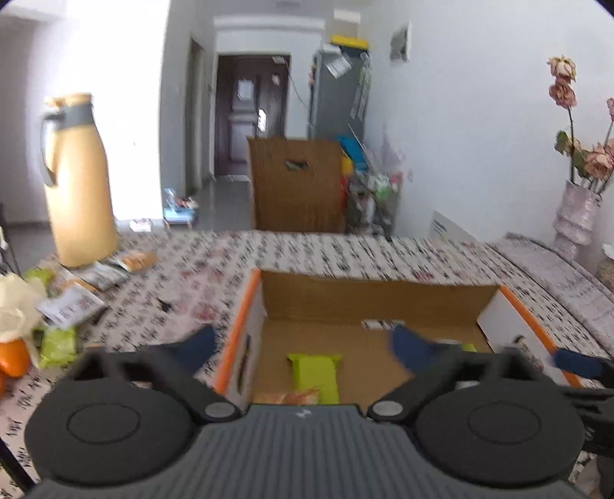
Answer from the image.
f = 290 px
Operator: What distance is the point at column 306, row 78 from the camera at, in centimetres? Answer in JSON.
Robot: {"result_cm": 388.0}
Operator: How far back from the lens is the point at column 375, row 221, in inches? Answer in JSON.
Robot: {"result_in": 83.6}
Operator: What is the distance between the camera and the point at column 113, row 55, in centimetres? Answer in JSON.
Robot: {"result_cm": 168.6}
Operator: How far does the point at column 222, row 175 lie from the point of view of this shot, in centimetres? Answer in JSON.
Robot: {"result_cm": 440.2}
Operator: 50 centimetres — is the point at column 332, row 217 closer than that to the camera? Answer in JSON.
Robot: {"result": false}
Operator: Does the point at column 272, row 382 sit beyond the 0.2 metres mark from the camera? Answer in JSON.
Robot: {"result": true}
